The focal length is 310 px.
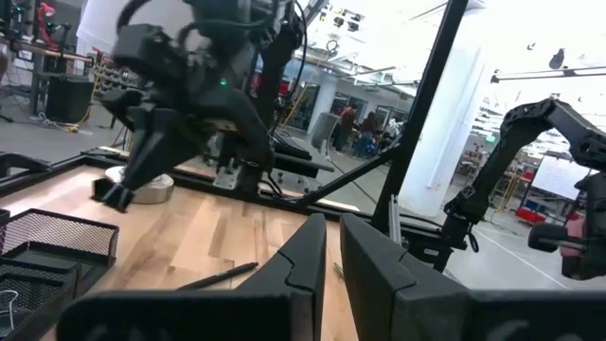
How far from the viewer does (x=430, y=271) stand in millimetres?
65

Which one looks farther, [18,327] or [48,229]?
[48,229]

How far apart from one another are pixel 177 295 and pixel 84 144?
398.3 cm

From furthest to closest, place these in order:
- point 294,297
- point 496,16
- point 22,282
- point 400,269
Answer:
point 496,16
point 22,282
point 400,269
point 294,297

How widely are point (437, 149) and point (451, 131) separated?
28.1cm

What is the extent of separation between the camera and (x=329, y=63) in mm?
5011

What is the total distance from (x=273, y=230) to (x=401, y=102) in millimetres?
4860

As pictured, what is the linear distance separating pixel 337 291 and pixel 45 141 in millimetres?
3689

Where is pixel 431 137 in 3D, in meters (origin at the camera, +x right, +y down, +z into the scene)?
(1.679, -0.476, 4.094)

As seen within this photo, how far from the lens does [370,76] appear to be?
500.2 centimetres

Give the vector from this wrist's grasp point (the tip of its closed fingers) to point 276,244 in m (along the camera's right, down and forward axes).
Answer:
(-0.066, 0.114, 0.463)

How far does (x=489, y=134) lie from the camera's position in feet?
15.036

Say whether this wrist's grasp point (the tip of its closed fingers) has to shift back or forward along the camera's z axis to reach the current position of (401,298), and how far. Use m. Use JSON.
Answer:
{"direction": "back", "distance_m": 0.055}

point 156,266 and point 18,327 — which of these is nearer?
point 18,327

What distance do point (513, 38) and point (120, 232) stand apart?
16.578 ft

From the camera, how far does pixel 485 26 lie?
3.831 meters

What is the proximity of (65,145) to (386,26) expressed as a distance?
181.06 inches

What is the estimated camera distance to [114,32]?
0.446 m

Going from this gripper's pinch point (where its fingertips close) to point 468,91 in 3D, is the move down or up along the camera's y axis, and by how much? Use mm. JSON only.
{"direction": "up", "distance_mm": 1075}

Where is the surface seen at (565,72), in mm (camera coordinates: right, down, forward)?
(3424, -1329, 3996)

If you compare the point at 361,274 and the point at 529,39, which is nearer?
the point at 361,274

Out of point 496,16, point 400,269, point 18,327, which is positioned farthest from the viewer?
point 496,16

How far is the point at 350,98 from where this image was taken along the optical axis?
16.526ft

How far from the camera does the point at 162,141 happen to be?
281 mm

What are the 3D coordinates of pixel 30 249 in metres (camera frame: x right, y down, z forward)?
(-0.322, 0.089, 0.355)

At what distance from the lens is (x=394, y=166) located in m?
0.725

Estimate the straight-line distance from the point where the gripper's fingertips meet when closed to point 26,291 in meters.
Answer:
0.319
